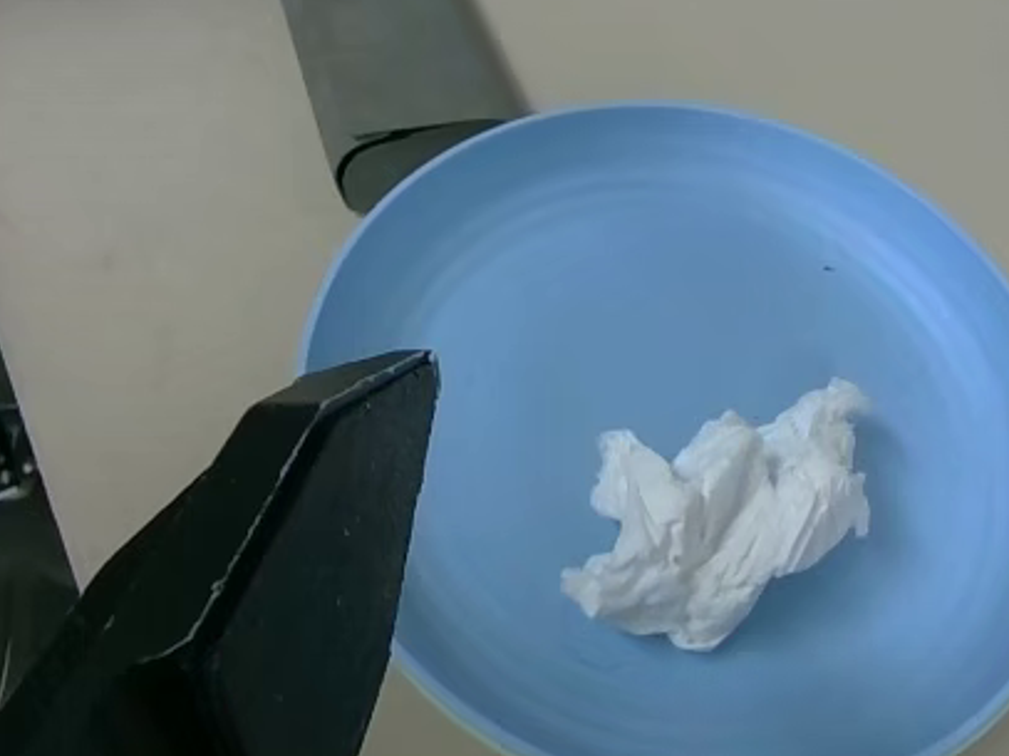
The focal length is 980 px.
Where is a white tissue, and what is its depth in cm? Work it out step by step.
Pixel: (749, 506)
Edges: (699, 429), (743, 617)
Apparent span = sqrt((743 - 699)**2 + (617 - 429)**2) = 193 px
Physical span ~ 4.3 cm
Distance from the camera = focal length * physical span / apparent span = 980 * 4.3 / 193 = 21.8 cm
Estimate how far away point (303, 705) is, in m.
0.068
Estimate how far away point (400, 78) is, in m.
0.300
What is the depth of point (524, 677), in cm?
20.3
